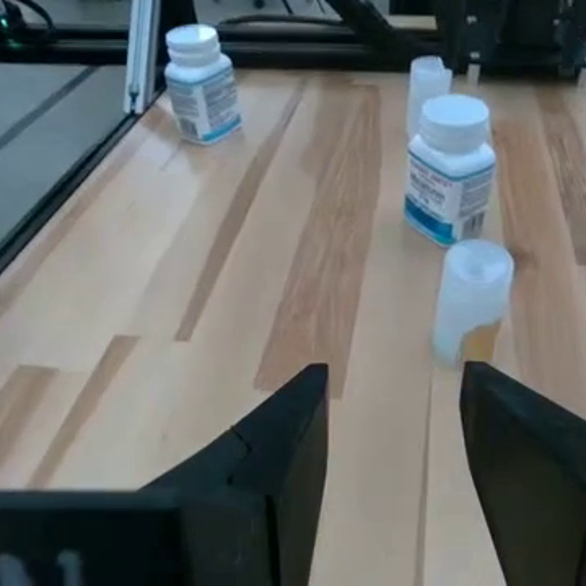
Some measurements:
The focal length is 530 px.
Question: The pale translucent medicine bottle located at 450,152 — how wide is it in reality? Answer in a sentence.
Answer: Measured across, the pale translucent medicine bottle located at 450,152 comes to 5.1 cm.

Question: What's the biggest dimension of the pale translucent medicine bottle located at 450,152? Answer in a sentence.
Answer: The longest side of the pale translucent medicine bottle located at 450,152 is approximately 9.0 cm.

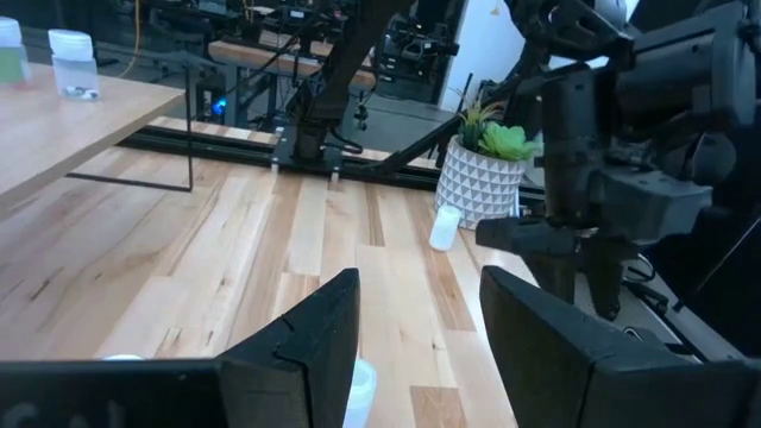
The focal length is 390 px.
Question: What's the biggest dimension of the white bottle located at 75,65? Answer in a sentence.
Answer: The longest side of the white bottle located at 75,65 is approximately 6.4 cm.

